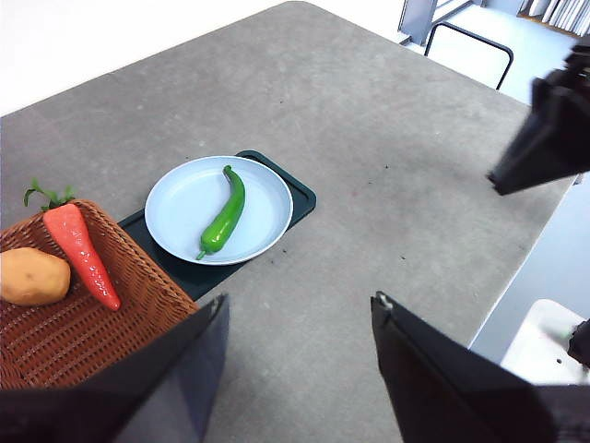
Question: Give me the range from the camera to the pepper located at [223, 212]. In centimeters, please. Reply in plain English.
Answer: I'd say 58.4 centimeters.

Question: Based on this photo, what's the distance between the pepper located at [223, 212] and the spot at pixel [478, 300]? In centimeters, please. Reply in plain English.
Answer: approx 36.3 centimeters

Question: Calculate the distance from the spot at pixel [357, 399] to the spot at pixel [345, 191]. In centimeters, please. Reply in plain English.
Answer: Approximately 31.8 centimeters.

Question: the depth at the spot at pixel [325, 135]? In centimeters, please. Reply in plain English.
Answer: Roughly 75.4 centimeters.

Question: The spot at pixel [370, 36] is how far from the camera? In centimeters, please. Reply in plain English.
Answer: About 100.9 centimeters from the camera.

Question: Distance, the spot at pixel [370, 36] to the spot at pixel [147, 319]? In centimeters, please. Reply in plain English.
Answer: My estimate is 83.9 centimeters.

